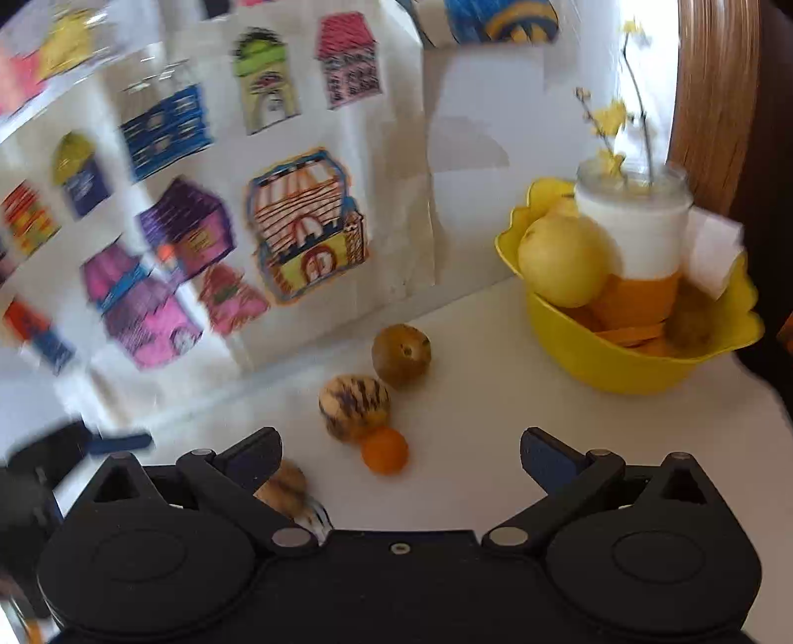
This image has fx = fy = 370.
**Question:** If a robot correctly reported which side of the tan round fruit at (x=400, y=349) the yellow-green fruit at (x=563, y=253) is on, what did it report, right or left?
**Answer:** right

**Question:** Going to the yellow-green fruit at (x=563, y=253) after the tan round fruit at (x=400, y=349), would the gripper head right or left?
**Answer:** right

